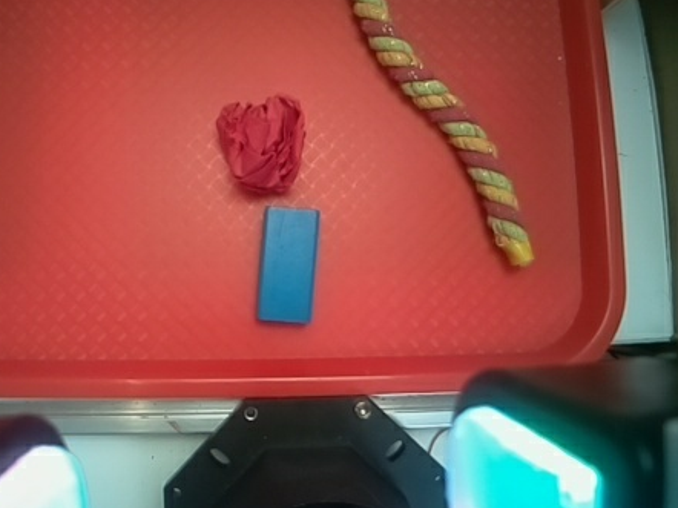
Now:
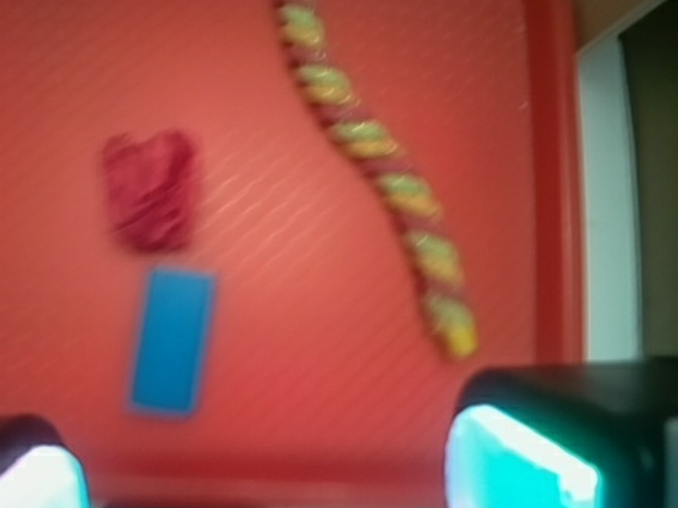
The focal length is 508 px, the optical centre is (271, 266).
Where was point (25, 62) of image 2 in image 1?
[144, 49]
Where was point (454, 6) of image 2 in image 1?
out of view
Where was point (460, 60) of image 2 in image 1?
[504, 23]
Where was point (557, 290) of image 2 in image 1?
[597, 208]
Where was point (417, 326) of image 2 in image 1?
[483, 244]
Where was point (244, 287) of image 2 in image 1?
[341, 221]
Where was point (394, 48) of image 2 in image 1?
[449, 16]
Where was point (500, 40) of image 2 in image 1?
[536, 4]
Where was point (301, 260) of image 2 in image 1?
[385, 196]
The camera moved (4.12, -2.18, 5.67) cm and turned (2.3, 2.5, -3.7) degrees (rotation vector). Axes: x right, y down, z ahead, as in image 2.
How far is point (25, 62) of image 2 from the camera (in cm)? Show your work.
Same point in image 1: (144, 49)
Lens distortion: too large to triangulate
Estimated depth ≈ 24.3 cm
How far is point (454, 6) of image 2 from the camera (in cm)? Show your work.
Same point in image 1: out of view, so can't triangulate
Estimated depth ≈ 26.0 cm
